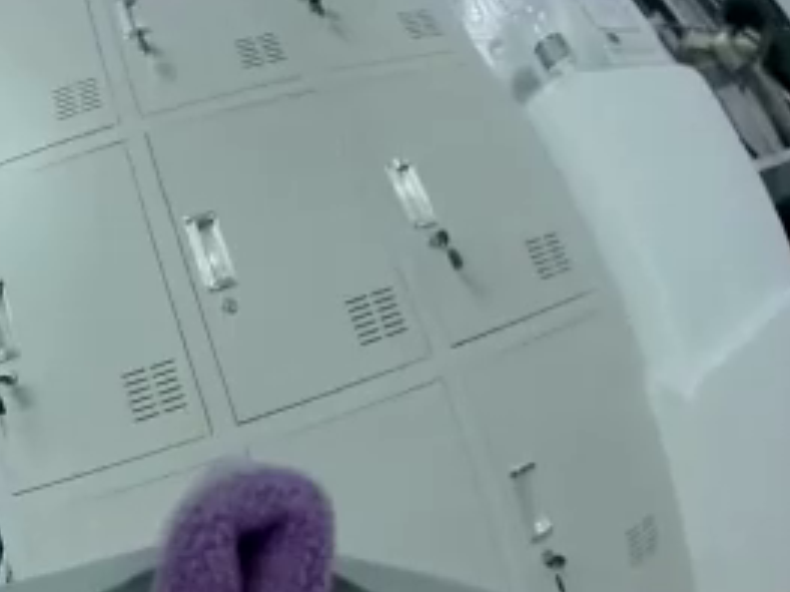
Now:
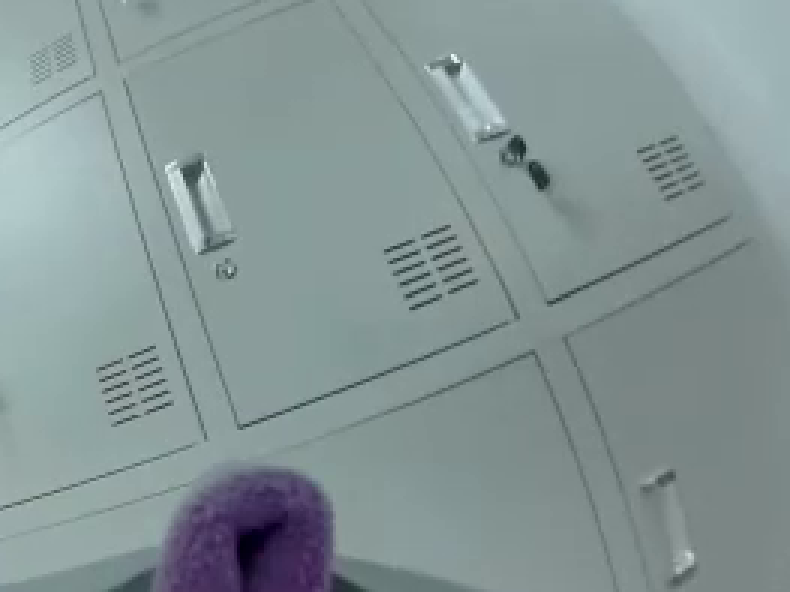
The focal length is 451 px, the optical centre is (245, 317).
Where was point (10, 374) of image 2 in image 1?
[37, 376]
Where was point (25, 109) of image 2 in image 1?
[50, 142]
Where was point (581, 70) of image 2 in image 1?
[495, 178]
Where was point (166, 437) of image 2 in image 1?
[178, 431]
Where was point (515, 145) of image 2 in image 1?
[440, 235]
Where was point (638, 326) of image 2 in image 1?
[513, 365]
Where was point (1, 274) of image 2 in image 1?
[27, 288]
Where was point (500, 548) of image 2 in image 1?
[416, 512]
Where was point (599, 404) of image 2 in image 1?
[484, 416]
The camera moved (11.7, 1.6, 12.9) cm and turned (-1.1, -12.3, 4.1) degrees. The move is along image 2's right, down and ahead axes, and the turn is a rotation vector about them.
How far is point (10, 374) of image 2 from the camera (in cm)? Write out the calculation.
Same point in image 1: (37, 376)
Lens distortion: too large to triangulate
Depth ≈ 45.0 cm
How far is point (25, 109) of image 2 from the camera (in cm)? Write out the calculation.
Same point in image 1: (50, 142)
Lens distortion: too large to triangulate
Depth ≈ 52.5 cm
